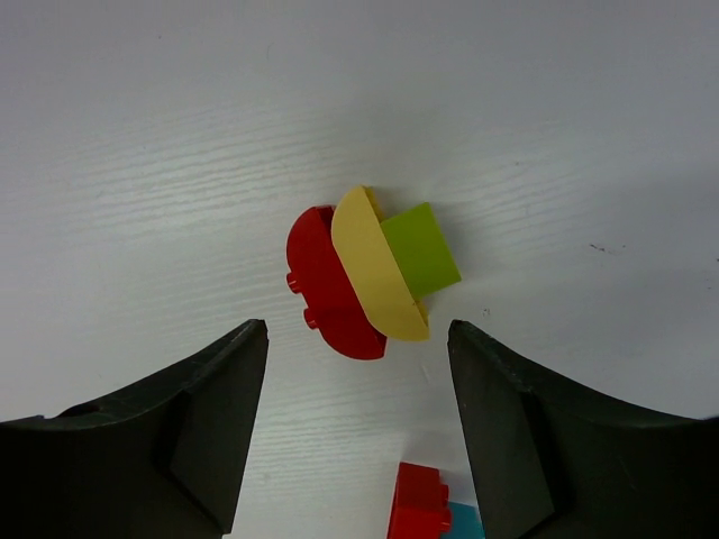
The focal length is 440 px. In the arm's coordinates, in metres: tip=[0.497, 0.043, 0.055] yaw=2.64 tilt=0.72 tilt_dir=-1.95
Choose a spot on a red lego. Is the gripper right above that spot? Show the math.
Red lego: at (318, 277)
Spot straight below the gripper: (362, 316)
Error right in the image: about -0.016 m
Error up in the image: about 0.015 m
Image right, in the arm's axes = (cos(yaw), sin(yaw)) = (cos(2.64), sin(2.64)) = (-0.877, 0.481)
Image up, in the arm's axes = (-sin(yaw), cos(yaw)) = (-0.481, -0.877)
Move = error right * image right + error up * image up = -0.016 * (-0.877, 0.481) + 0.015 * (-0.481, -0.877) = (0.007, -0.021) m
Goal = tip + move = (0.497, 0.043) + (0.007, -0.021) = (0.504, 0.022) m
Length of the move = sqrt(0.007^2 + (-0.021)^2) = 0.022 m
Lined up (within 0.02 m)? 0.022 >= 0.02, so no
